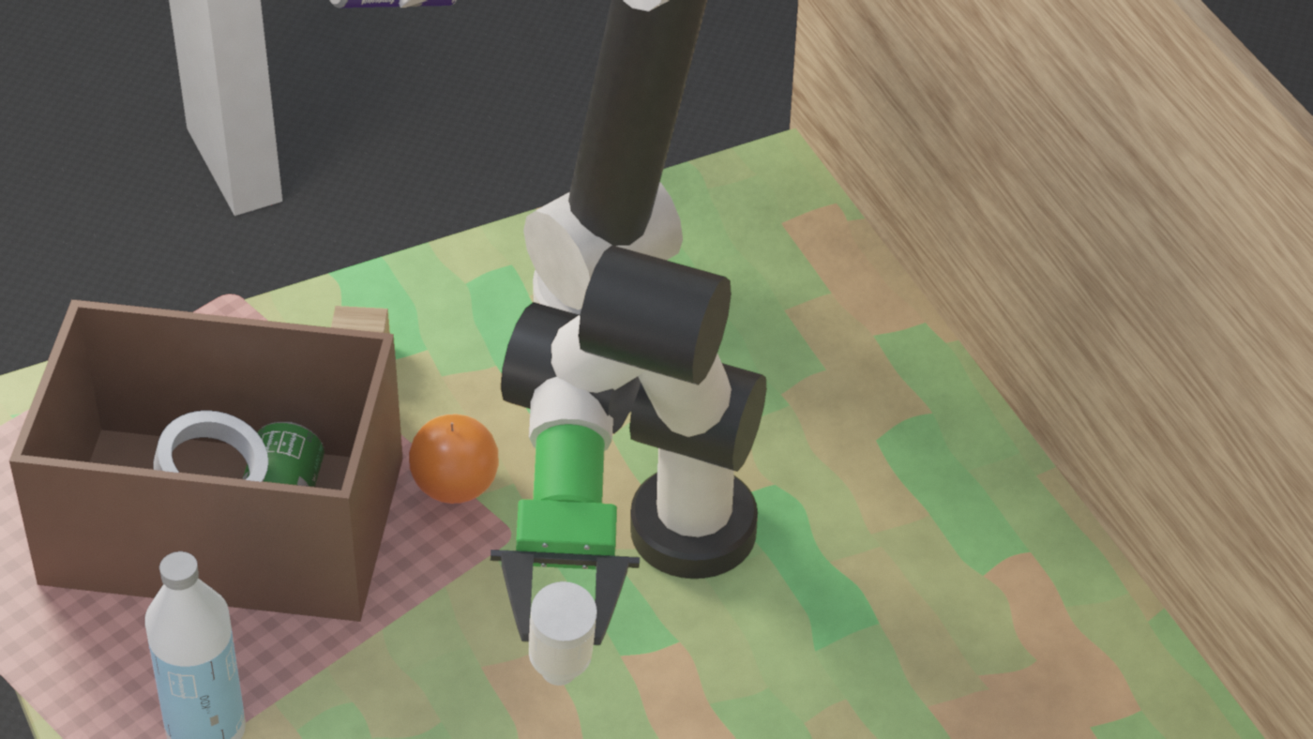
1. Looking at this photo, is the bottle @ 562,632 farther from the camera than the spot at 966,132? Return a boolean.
false
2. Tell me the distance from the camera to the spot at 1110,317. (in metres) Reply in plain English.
Depth: 2.46 metres.
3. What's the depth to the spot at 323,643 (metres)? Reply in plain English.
Roughly 2.49 metres from the viewpoint.
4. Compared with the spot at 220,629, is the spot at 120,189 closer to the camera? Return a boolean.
false
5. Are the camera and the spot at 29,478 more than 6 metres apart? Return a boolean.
false
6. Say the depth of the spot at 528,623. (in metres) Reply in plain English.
Roughly 2.22 metres from the viewpoint.
